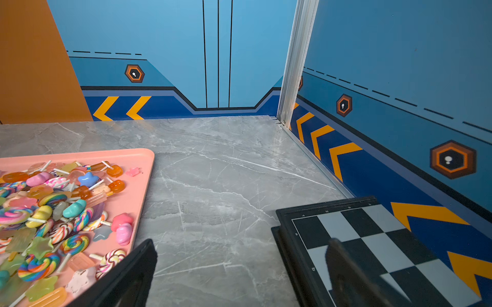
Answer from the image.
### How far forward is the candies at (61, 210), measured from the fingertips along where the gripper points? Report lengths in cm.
9.7 cm

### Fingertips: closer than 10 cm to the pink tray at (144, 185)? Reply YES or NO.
NO

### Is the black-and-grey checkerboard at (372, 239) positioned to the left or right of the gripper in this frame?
Right

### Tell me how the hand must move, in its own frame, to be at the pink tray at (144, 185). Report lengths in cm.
16.5 cm to the left, then 9.3 cm down, then 17.1 cm forward

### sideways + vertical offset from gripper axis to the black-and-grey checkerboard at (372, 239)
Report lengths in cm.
15.4 cm to the right, then 9.0 cm down

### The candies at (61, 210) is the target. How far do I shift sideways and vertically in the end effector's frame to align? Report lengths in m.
0.226 m to the left, then 0.072 m down

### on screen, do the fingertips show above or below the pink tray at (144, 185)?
Below

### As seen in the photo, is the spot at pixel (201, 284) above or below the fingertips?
Below

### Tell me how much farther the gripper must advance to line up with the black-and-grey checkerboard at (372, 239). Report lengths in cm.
7.5 cm

